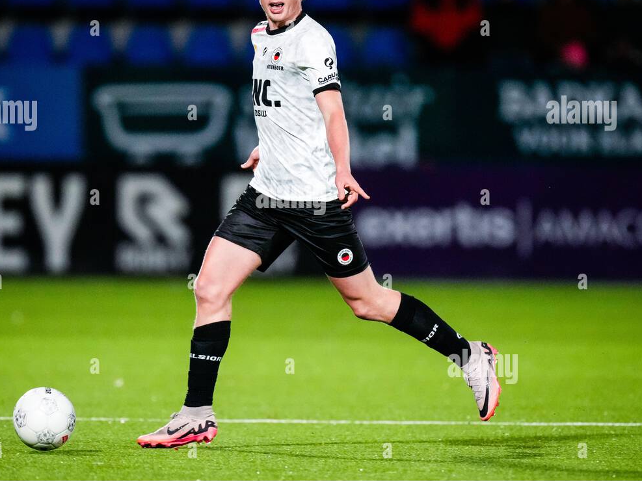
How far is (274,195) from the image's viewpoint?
19.6ft

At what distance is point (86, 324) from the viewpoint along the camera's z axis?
10973 mm

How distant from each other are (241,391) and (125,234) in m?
6.63

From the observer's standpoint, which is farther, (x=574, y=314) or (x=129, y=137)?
(x=129, y=137)

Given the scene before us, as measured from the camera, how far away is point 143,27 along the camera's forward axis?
16.7 metres

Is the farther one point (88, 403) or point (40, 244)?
point (40, 244)

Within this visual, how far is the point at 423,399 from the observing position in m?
7.59

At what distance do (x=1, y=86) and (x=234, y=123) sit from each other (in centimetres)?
262

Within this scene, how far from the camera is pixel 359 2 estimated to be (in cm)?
1694

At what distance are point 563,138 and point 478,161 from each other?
1.01 metres

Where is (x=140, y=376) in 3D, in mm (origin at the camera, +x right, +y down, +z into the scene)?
(-1136, 859, 8313)

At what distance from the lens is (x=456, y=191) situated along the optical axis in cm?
1436

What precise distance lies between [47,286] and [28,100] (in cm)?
225

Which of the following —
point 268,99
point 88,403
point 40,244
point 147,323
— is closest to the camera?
point 268,99

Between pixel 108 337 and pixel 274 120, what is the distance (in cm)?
469

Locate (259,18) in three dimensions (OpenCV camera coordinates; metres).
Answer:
(-0.78, -2.84, 16.88)

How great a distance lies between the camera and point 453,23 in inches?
604

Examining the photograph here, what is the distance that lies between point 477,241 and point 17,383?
7486mm

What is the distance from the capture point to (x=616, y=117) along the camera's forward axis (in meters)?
15.0

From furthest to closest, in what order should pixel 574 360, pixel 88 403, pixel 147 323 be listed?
1. pixel 147 323
2. pixel 574 360
3. pixel 88 403

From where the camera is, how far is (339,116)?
5.77 metres

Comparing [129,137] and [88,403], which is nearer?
[88,403]

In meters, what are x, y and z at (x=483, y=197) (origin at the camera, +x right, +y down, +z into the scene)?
(1.75, -0.47, 14.26)
